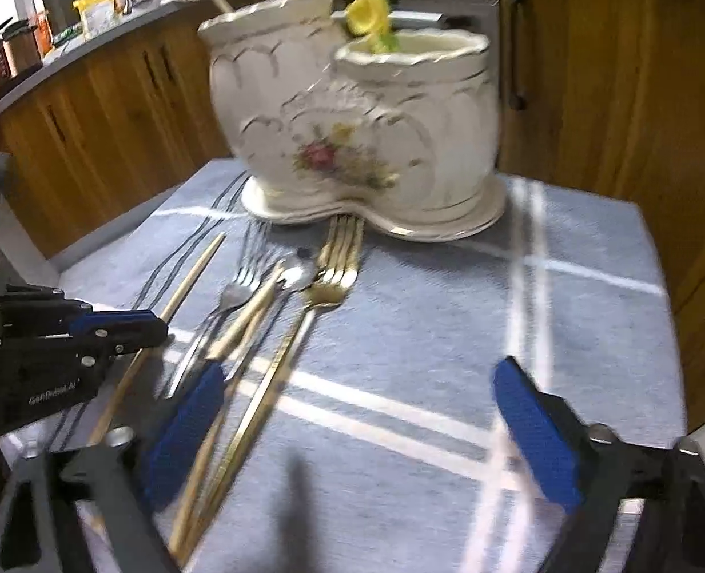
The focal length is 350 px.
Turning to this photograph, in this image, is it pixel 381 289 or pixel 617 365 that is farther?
pixel 381 289

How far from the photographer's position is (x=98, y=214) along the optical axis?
3.668ft

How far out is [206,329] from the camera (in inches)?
7.78

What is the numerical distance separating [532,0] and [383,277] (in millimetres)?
329

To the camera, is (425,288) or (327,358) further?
(425,288)

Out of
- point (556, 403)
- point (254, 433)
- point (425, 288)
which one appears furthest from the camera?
point (425, 288)

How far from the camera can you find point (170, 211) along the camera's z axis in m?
0.295

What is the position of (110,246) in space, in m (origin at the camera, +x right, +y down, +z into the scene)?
(-1.000, -0.150, 1.196)

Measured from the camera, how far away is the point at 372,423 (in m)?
0.148

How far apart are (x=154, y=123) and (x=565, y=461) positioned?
137.3cm

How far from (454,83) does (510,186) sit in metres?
0.126

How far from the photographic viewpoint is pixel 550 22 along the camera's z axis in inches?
9.18

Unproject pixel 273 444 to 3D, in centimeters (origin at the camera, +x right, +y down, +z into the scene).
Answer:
(-3.6, 7.2, 14.7)

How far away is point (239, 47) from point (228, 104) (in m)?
0.035

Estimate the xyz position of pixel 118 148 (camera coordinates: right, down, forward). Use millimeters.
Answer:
(-859, -488, 1003)

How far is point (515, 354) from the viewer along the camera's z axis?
15.7 centimetres

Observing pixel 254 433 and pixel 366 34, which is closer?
pixel 254 433

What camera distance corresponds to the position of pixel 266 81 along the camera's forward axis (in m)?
0.155

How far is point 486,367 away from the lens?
0.156 m

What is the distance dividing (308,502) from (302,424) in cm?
3.8

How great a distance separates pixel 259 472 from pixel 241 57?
0.202m

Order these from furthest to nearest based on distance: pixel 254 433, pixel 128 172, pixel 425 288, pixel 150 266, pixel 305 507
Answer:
pixel 128 172 → pixel 150 266 → pixel 425 288 → pixel 254 433 → pixel 305 507

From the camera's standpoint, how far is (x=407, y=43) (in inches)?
6.66
